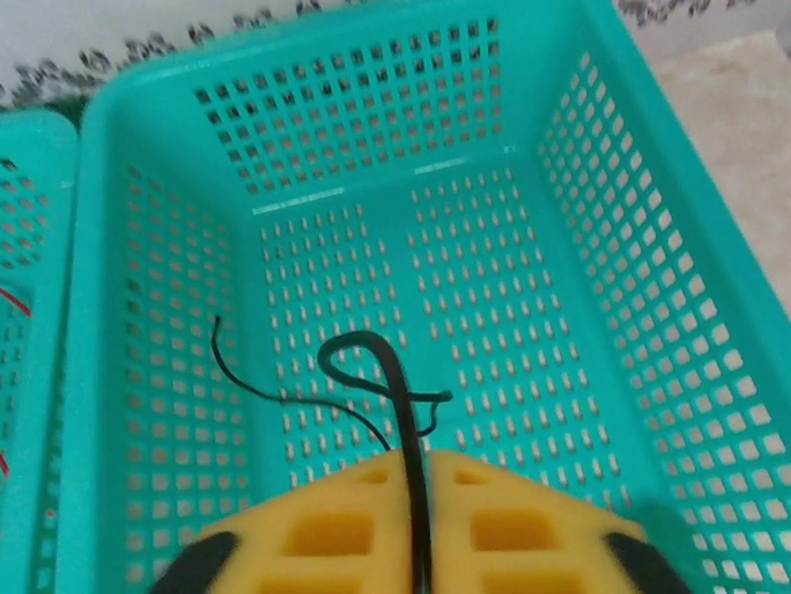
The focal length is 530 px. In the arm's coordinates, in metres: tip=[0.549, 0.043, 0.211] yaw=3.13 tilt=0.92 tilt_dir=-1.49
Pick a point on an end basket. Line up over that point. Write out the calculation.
End basket: pixel (596, 215)
Spot straight below the gripper: (465, 516)
Error right in the picture ~ 0.076 m
Error up in the picture ~ 0.143 m
Picture right, in the arm's axes = (cos(yaw), sin(yaw)) = (cos(3.13), sin(3.13)) = (-1.000, 0.012)
Picture up, in the arm's axes = (-sin(yaw), cos(yaw)) = (-0.012, -1.000)
Move = error right * picture right + error up * picture up = 0.076 * (-1.000, 0.012) + 0.143 * (-0.012, -1.000) = (-0.078, -0.142) m
Target = tip + move = (0.549, 0.043) + (-0.078, -0.142) = (0.471, -0.099) m
Distance to move = sqrt((-0.078)**2 + (-0.142)**2) = 0.162 m
Lined up to begin with (within 0.02 m)? 0.162 >= 0.02, so no
